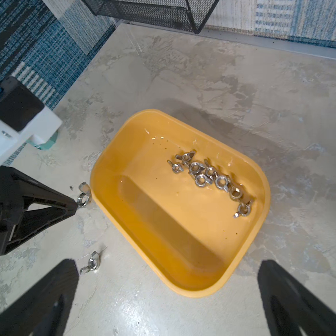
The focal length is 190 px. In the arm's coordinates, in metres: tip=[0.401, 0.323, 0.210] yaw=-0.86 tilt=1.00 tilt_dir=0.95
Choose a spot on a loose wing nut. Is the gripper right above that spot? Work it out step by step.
Loose wing nut: at (92, 262)
Spot straight below the gripper: (217, 273)
Offset right in the picture ≈ -0.211 m
Offset up in the picture ≈ 0.013 m
Picture right, in the arm's axes = (cos(yaw), sin(yaw)) = (cos(-0.86), sin(-0.86)) = (0.652, -0.758)
Picture up, in the arm's axes = (-sin(yaw), cos(yaw)) = (0.758, 0.652)
Move = offset right · picture right + offset up · picture up = -0.211 · (0.652, -0.758) + 0.013 · (0.758, 0.652) = (-0.128, 0.168) m
Target = tip + move = (0.401, 0.323) + (-0.128, 0.168) = (0.273, 0.491) m
Length of the move = √((-0.128)² + 0.168²) = 0.211 m
Lined up (within 0.02 m)? 0.211 ≥ 0.02, so no
